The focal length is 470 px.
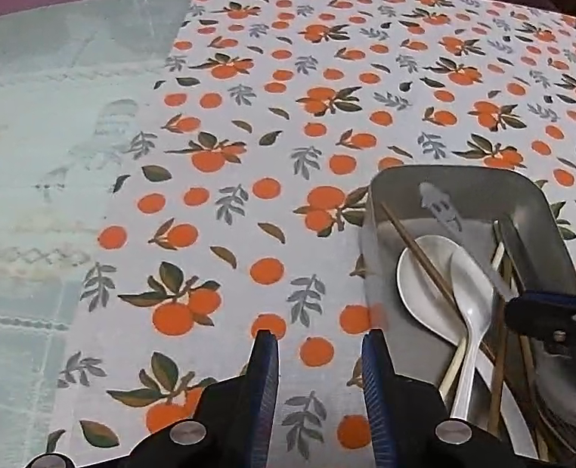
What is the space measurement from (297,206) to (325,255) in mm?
48

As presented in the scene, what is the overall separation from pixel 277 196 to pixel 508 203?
17.0cm

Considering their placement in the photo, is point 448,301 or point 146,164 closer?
point 448,301

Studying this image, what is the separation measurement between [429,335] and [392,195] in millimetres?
92

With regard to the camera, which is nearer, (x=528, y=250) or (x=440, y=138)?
(x=528, y=250)

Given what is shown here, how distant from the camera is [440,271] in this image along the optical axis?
271 millimetres

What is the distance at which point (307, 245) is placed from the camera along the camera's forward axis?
0.320 m

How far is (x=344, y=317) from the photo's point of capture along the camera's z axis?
0.935 ft

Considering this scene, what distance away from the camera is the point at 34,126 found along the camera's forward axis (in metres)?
0.419

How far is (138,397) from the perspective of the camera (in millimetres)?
252

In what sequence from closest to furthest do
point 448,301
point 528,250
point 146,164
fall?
point 448,301
point 528,250
point 146,164

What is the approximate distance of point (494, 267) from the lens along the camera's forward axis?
0.293 meters

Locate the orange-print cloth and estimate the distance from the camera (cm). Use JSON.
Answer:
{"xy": [247, 138], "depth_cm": 39.0}

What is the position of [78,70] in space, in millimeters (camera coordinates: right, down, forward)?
(-247, -188, 479)

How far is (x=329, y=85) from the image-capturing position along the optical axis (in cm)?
44.0

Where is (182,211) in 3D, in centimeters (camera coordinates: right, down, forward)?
(-7.9, -1.7, 34.0)

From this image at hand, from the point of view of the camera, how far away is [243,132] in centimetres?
39.5

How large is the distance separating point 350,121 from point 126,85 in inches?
9.34
